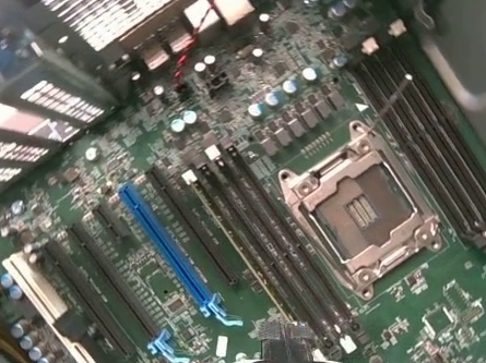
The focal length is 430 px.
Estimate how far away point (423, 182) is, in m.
0.285
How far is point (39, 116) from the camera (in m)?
0.210
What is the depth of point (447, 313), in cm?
29.1
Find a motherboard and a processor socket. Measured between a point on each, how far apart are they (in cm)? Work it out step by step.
Motherboard: at (303, 178), depth ~ 27.8 cm
Processor socket: at (358, 205), depth ~ 28.3 cm
Offset in the image plane ~ 4.1 cm
Depth offset = 28.3 - 27.8 = 0.5 cm
Straight-line distance = sqrt(offset in the image plane**2 + depth offset**2) = sqrt(4.1**2 + 0.5**2) = 4.1 cm
